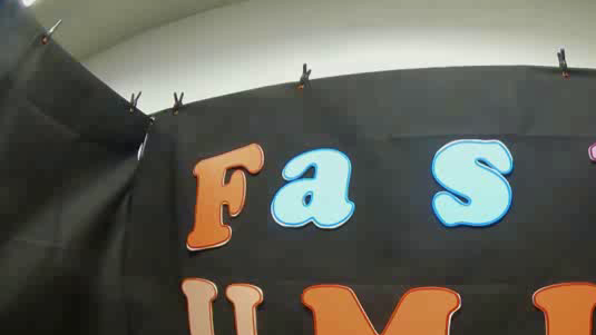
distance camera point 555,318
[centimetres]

Point 555,318 has a depth from the camera of 51.1 cm.

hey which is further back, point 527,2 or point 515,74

Between point 527,2 and point 515,74, the more distant from the lens is point 527,2.

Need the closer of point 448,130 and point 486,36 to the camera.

Between point 448,130 and point 486,36, the one closer to the camera is point 448,130.

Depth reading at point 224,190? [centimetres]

Relative to the camera, point 224,190 sits at a depth of 105.4 cm.

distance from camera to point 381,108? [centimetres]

Point 381,108 has a depth from the camera of 96.4 cm.

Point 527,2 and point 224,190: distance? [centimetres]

The distance separating point 527,2 and point 224,190 is roughly 220.1 cm.

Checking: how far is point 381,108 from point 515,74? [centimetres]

The distance from point 381,108 to point 515,74 is 39.6 cm.

